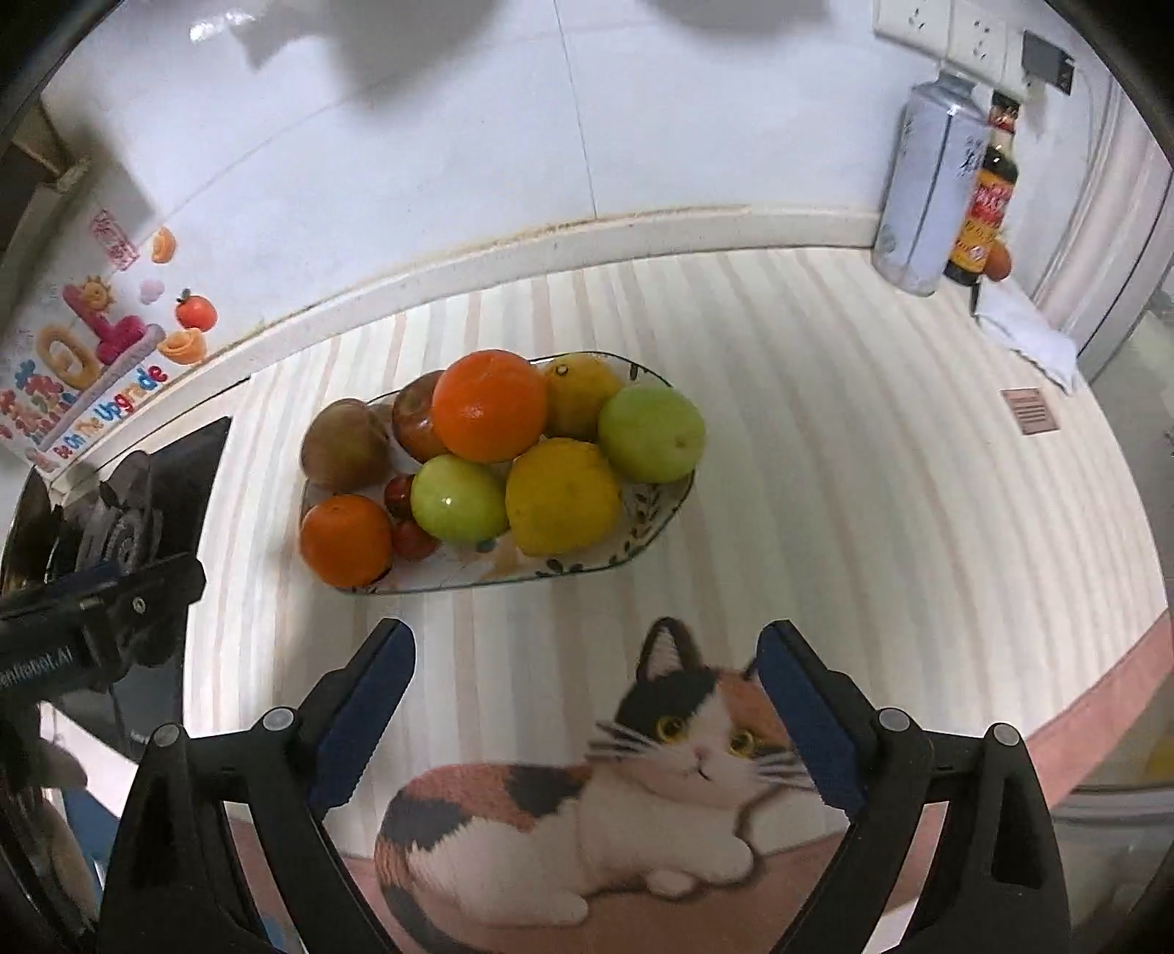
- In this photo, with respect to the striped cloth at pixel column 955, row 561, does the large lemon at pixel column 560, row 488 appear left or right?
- left
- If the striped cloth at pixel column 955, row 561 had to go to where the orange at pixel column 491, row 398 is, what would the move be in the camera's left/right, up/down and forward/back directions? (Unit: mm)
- 300 mm to the left, 94 mm up, 6 mm back
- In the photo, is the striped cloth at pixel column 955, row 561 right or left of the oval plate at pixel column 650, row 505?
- right
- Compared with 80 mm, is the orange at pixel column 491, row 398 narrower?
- yes
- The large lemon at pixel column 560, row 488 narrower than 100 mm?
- yes
